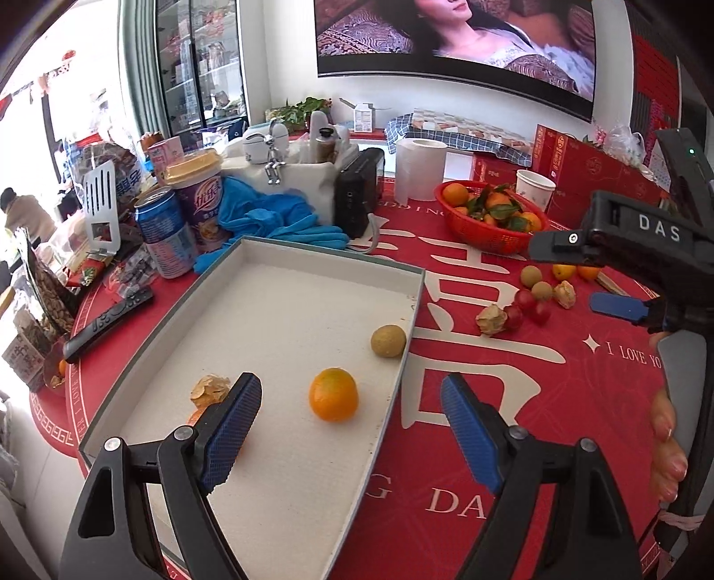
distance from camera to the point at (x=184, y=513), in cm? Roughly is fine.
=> Approximately 4 centimetres
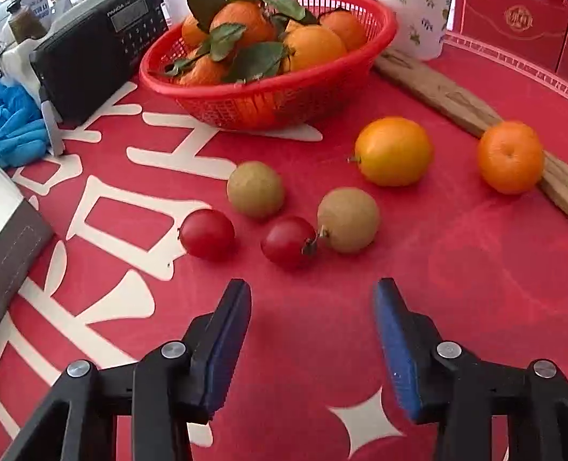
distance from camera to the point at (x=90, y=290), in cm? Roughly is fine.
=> Approximately 15 centimetres
